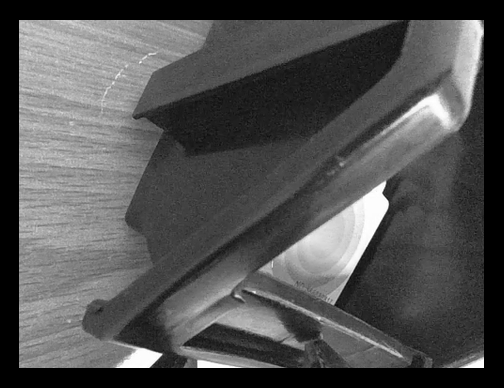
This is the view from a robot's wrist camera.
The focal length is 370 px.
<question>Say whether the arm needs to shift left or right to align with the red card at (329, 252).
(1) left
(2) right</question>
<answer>(2)</answer>
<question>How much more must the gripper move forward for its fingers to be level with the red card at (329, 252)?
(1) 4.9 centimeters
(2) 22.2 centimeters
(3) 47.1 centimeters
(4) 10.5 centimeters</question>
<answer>(1)</answer>
